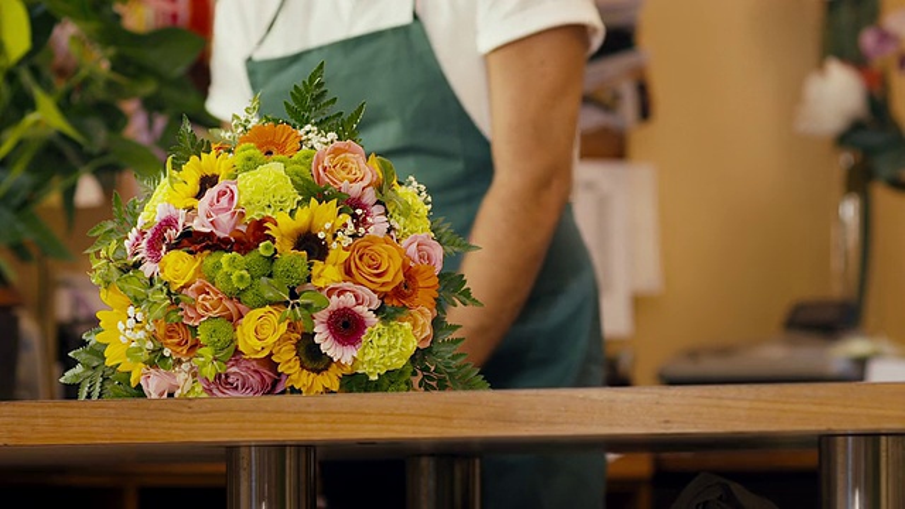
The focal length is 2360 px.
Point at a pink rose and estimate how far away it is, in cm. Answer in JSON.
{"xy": [245, 379], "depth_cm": 219.1}
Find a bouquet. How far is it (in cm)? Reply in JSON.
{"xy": [273, 267], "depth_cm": 218.3}
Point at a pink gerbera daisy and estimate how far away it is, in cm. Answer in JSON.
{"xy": [160, 238], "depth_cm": 222.1}
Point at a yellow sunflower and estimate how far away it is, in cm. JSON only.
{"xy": [115, 332], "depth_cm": 224.6}
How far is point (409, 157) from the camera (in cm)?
290.1
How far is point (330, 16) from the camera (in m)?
2.941
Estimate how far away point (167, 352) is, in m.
2.202
